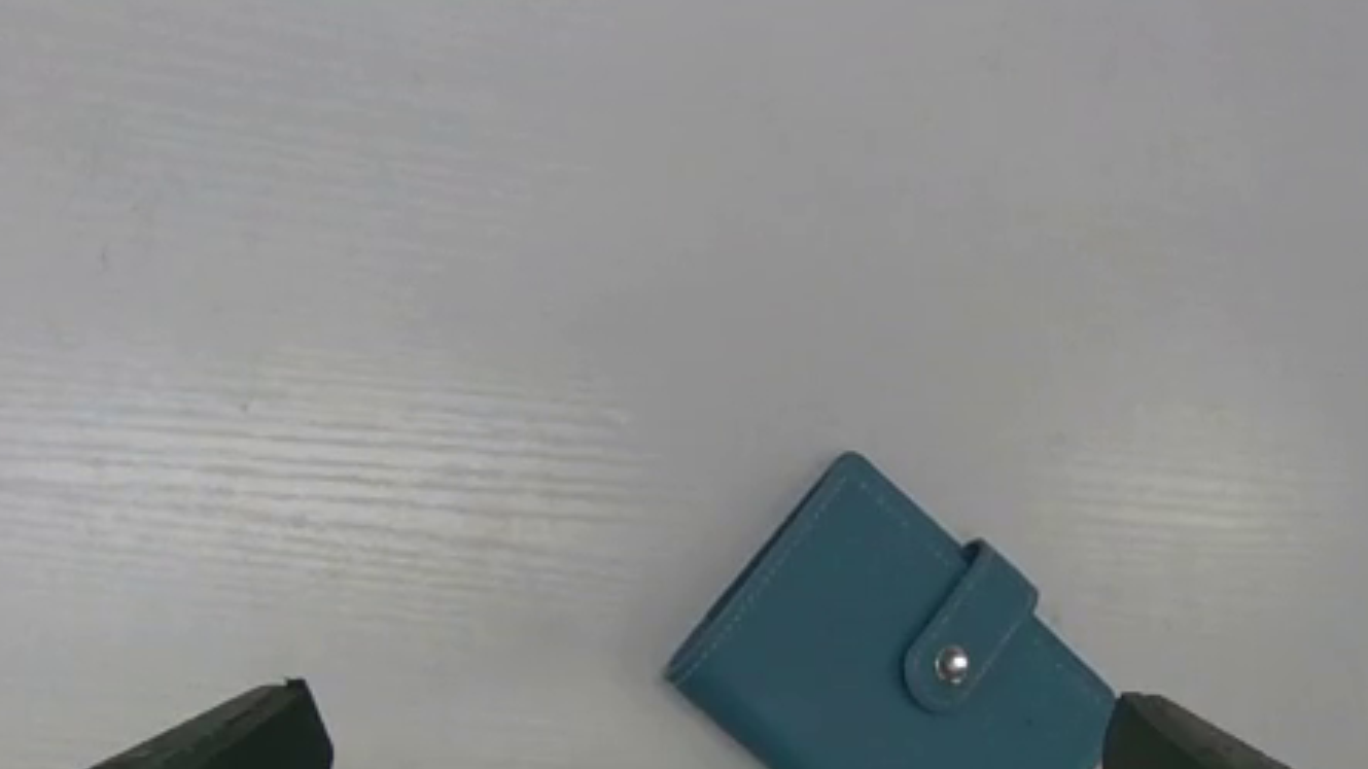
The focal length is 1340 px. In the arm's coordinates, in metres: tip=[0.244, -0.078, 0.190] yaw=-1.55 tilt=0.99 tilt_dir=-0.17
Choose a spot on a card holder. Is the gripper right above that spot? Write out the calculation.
Card holder: at (872, 665)
Spot straight below the gripper: (536, 687)
Error right in the image ≈ 0.081 m
Error up in the image ≈ 0.006 m
Image right, in the arm's axes = (cos(yaw), sin(yaw)) = (cos(-1.55), sin(-1.55)) = (0.021, -1.000)
Image up, in the arm's axes = (-sin(yaw), cos(yaw)) = (1.000, 0.021)
Move = error right × image right + error up × image up = 0.081 × (0.021, -1.000) + 0.006 × (1.000, 0.021) = (0.008, -0.081) m
New position = tip + move = (0.244, -0.078) + (0.008, -0.081) = (0.252, -0.159) m
Length of the move = √(0.008² + (-0.081)²) = 0.081 m
Lined up (within 0.02 m)? 0.081 ≥ 0.02, so no
